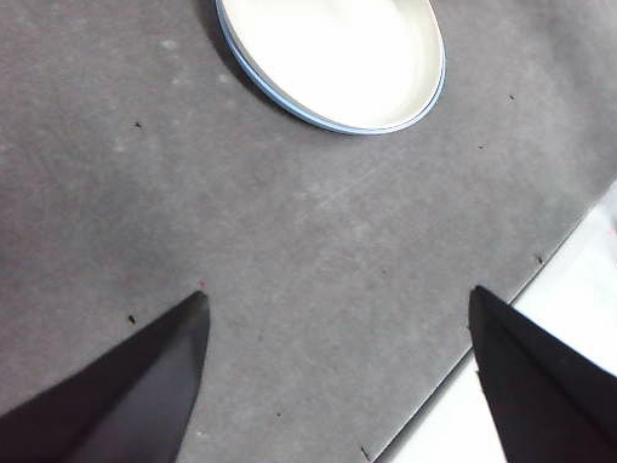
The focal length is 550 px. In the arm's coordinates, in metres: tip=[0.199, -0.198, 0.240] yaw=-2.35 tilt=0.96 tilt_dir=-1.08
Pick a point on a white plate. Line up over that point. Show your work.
White plate: at (327, 19)
Going straight down, the gripper lands at: (184, 423)
Offset right in the image ≈ 0.071 m
Offset up in the image ≈ 0.310 m
Image right, in the arm's axes = (cos(yaw), sin(yaw)) = (cos(-2.35), sin(-2.35)) = (-0.703, -0.711)
Image up, in the arm's axes = (-sin(yaw), cos(yaw)) = (0.711, -0.703)
Move = offset right * image right + offset up * image up = 0.071 * (-0.703, -0.711) + 0.310 * (0.711, -0.703) = (0.170, -0.268) m
Goal = tip + move = (0.199, -0.198) + (0.170, -0.268) = (0.369, -0.466) m
Distance to move = sqrt(0.170^2 + (-0.268)^2) = 0.317 m
Lined up already (within 0.02 m)? 0.317 >= 0.02, so no
